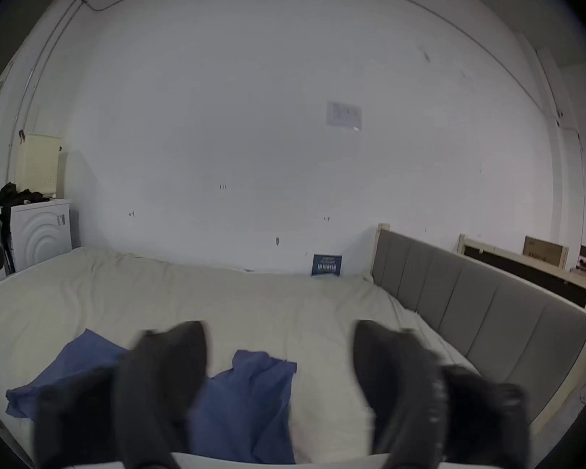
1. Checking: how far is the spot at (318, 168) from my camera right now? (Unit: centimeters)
Roughly 113.2 cm
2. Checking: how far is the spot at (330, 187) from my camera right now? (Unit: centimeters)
Roughly 115.6 cm
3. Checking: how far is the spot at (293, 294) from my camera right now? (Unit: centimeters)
Roughly 89.0 cm
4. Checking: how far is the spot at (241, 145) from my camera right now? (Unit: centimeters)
Roughly 107.2 cm
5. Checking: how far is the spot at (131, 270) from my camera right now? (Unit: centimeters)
Roughly 82.2 cm
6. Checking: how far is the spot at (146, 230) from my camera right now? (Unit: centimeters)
Roughly 109.5 cm
